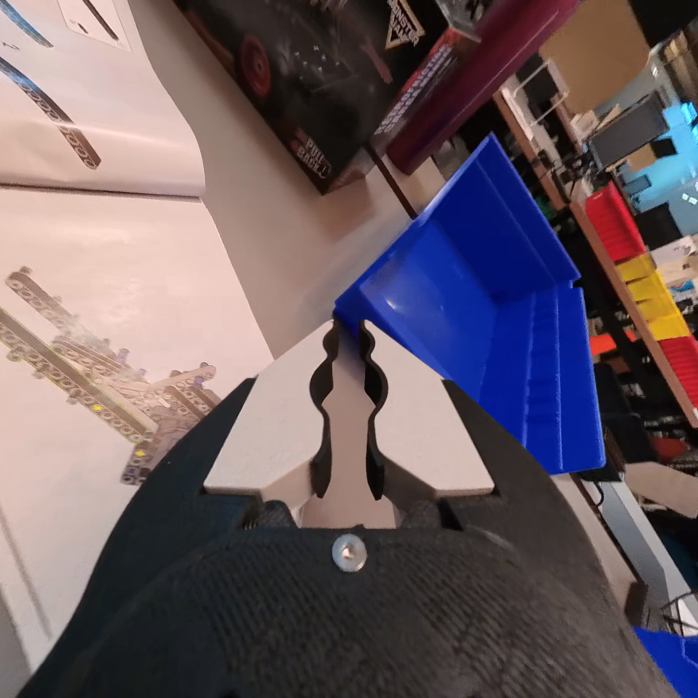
Prompt: What is the depth value of the point at [205, 676]?
Response: 38 mm

Prompt: What is the depth value of the point at [470, 455]?
Response: 71 mm

Prompt: What is the depth value of the point at [625, 59]?
Response: 987 mm

Prompt: What is the depth value of the point at [227, 318]?
Response: 177 mm

Prompt: What is the depth value of the point at [676, 549]?
Response: 2200 mm

Prompt: What is the depth value of the point at [13, 355]?
Response: 117 mm

Prompt: How far into the scene is the point at [551, 468], counting from the camera?
Response: 220 mm

